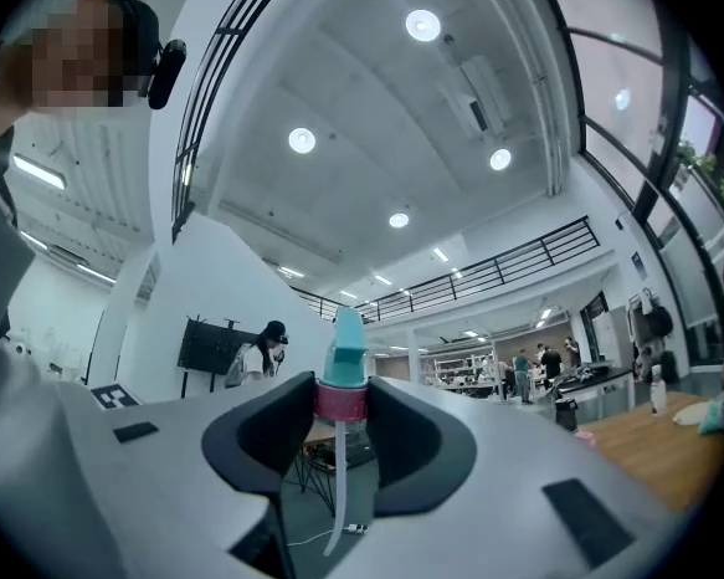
Now determine: point 432,425 or the pink collar seen at 339,400, which is farther from the camera?
the pink collar seen at 339,400
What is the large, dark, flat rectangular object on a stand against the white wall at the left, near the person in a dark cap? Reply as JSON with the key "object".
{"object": "screen"}
How far away from the viewer does point 410,424 sit?
7.0 cm
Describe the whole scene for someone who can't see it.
A wide fisheye view shows a high white hall with round ceiling lights, a railed upper level and tall windows on the right. Black gripper jaws in the foreground hold a teal and pink pump top with a pale tube hanging down. Several people are in the background, and a person with a blurred face is at the upper left.
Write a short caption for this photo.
A black gripper holds a pump dispenser top inside a large, bright workspace.
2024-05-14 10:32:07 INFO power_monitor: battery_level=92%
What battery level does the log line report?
The log line reports a battery level of 92%.
